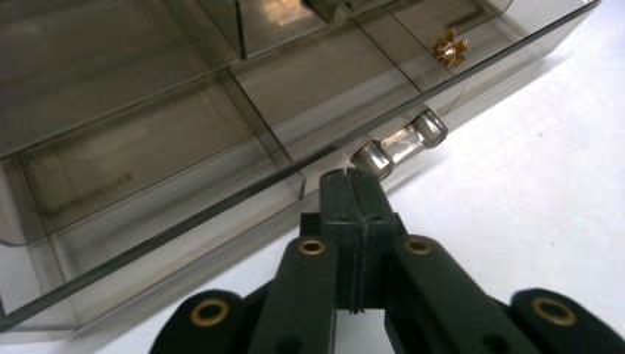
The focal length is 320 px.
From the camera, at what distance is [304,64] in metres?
0.14

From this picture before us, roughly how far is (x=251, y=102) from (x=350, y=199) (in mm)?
70

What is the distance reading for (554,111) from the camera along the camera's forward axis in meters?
0.15

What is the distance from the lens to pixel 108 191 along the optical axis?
10.8cm

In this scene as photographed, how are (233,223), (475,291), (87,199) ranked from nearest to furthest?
(475,291) → (233,223) → (87,199)

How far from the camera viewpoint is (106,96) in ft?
0.41

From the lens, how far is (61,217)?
103mm

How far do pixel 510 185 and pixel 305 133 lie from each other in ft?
0.28

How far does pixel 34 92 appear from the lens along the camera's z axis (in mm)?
124

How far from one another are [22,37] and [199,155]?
0.321 ft

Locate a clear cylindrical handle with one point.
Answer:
(401,145)

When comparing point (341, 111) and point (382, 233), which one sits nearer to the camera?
point (382, 233)

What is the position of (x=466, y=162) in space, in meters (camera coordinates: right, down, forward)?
(0.063, -0.006, 0.130)

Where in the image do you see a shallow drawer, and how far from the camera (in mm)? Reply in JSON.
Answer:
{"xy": [183, 199], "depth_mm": 111}

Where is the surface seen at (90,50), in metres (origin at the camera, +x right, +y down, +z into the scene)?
(-0.095, -0.054, 0.135)

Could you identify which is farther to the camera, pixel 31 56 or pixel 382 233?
pixel 31 56

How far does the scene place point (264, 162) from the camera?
0.12 meters

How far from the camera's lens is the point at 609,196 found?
5.12 inches
